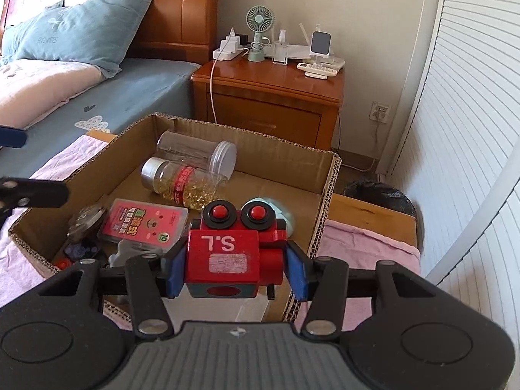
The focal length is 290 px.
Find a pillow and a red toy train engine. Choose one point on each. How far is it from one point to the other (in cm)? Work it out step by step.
Pillow: pixel (95, 31), depth ≈ 84.6 cm
Red toy train engine: pixel (235, 248), depth ≈ 12.5 cm
Offset across the image ≈ 77.1 cm
Depth offset = 84.6 − 12.5 = 72.1 cm
Distance = √(offset across the image² + depth offset²) = √(77.1² + 72.1²) = 105.6 cm
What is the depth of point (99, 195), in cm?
31.6
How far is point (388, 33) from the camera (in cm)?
90.2
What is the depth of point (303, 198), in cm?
33.9
